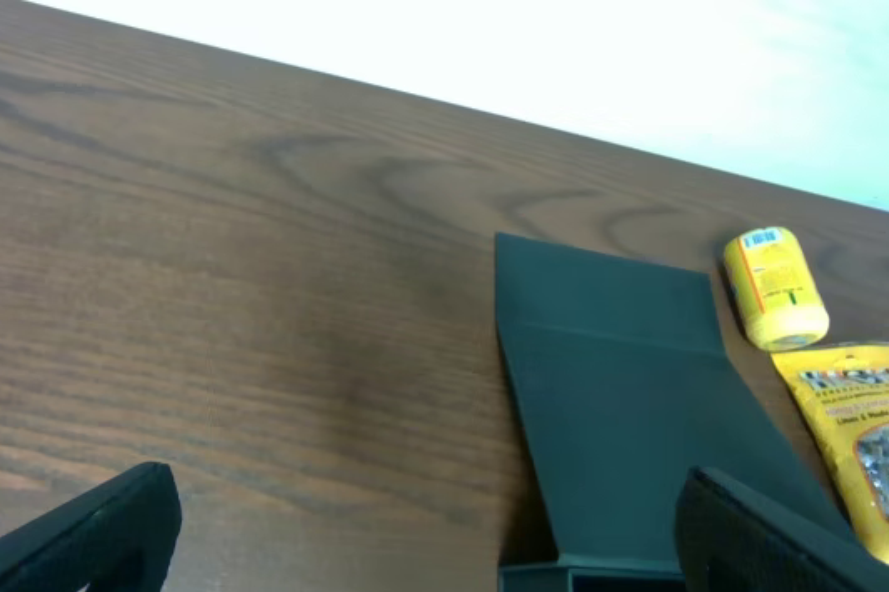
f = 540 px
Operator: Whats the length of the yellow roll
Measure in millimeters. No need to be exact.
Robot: approx. 101 millimetres
